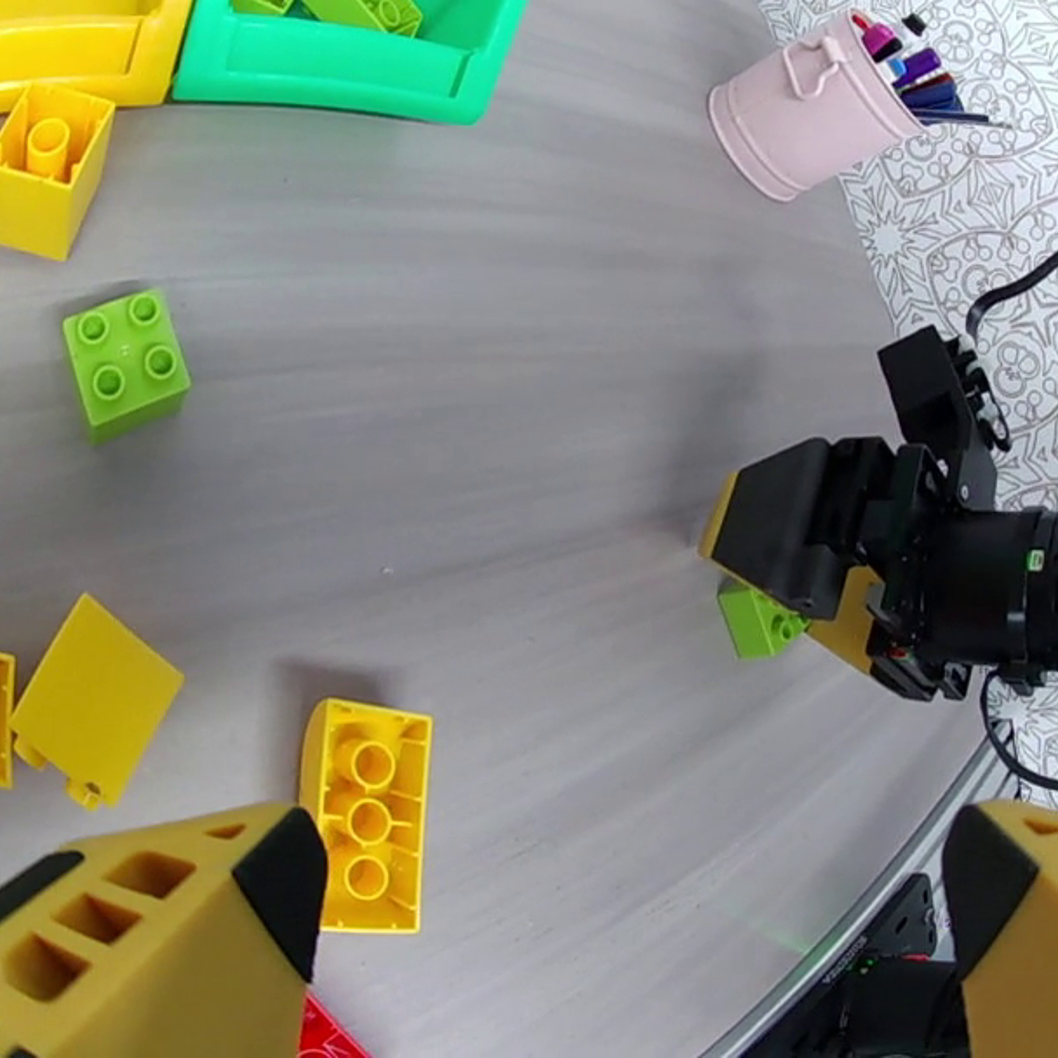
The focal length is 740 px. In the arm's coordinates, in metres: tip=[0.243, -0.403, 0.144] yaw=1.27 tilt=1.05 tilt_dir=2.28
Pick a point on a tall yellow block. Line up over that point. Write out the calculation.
Tall yellow block: pixel (44, 167)
Where the gripper would land: (295, 801)
Gap right in the picture ~ -0.119 m
Gap up in the picture ~ 0.142 m
Picture right, in the arm's axes = (cos(yaw), sin(yaw)) = (cos(1.27), sin(1.27)) = (0.296, 0.955)
Picture up, in the arm's axes = (-sin(yaw), cos(yaw)) = (-0.955, 0.296)
Move = gap right * picture right + gap up * picture up = -0.119 * (0.296, 0.955) + 0.142 * (-0.955, 0.296) = (-0.171, -0.072) m
Goal = tip + move = (0.243, -0.403) + (-0.171, -0.072) = (0.072, -0.475) m
Length of the move = sqrt((-0.171)**2 + (-0.072)**2) = 0.186 m
Already lined up (within 0.02 m)? 0.186 >= 0.02, so no
